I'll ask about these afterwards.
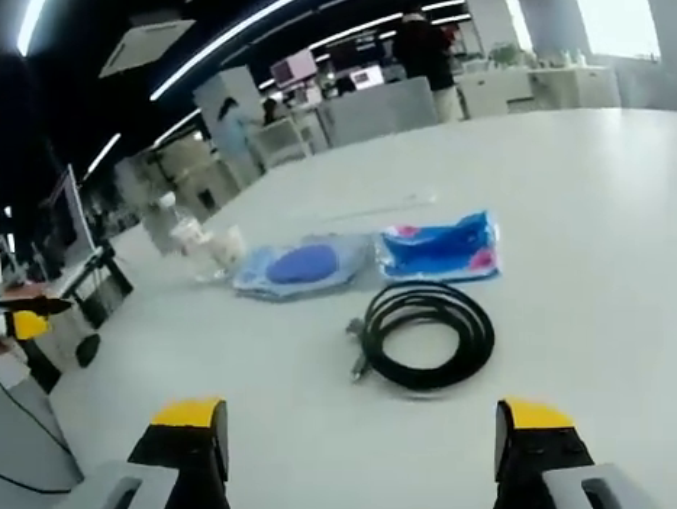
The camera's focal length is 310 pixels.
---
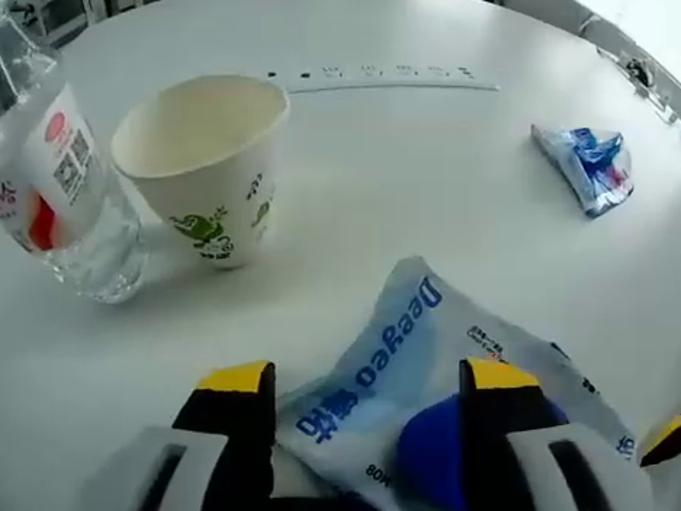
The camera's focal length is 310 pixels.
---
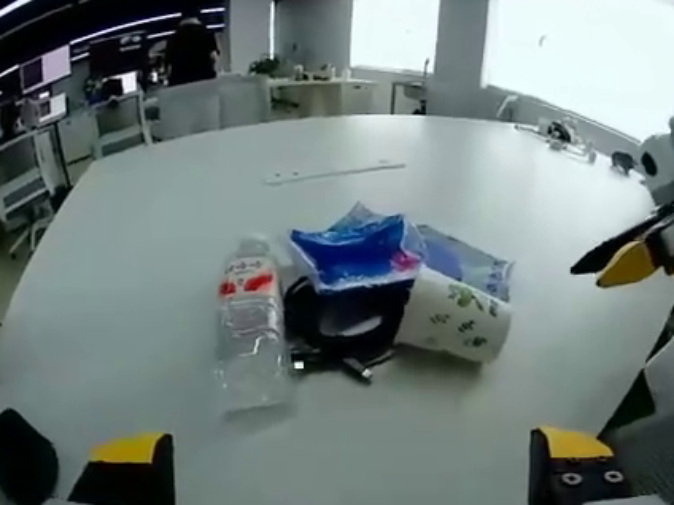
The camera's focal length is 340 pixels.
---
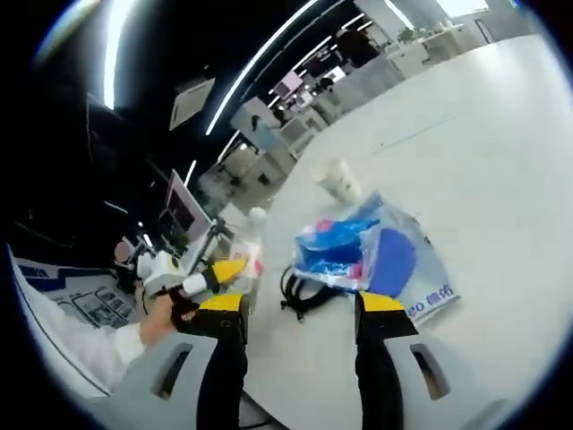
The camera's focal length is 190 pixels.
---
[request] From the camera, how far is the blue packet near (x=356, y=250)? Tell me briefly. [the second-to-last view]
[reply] Looks like 32.0 cm.
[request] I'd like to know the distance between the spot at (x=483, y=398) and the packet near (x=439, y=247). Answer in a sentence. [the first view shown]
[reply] My estimate is 18.4 cm.
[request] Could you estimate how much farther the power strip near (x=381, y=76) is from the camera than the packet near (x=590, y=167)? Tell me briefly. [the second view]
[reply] About 5.9 cm.
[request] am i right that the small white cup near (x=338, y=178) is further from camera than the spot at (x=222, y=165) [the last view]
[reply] No
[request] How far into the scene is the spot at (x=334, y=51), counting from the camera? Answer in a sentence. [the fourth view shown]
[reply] It's roughly 236.7 cm from the lens.
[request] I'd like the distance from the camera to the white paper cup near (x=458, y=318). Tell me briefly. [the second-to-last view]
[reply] Roughly 22.9 cm from the viewpoint.
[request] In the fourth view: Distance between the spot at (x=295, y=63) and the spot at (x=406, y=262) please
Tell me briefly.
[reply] Just about 561.9 cm.
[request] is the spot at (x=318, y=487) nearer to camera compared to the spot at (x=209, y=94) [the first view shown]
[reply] Yes
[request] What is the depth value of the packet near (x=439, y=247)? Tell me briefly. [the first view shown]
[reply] About 33.1 cm from the camera.
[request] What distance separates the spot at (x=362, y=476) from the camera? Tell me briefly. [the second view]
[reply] About 10.8 cm.
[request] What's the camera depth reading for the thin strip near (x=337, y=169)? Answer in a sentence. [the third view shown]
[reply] The camera is 64.7 cm from the thin strip near (x=337, y=169).
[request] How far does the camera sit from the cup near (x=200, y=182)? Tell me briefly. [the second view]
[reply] Depth: 9.6 cm.
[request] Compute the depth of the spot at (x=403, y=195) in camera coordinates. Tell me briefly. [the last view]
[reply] Around 27.8 cm.
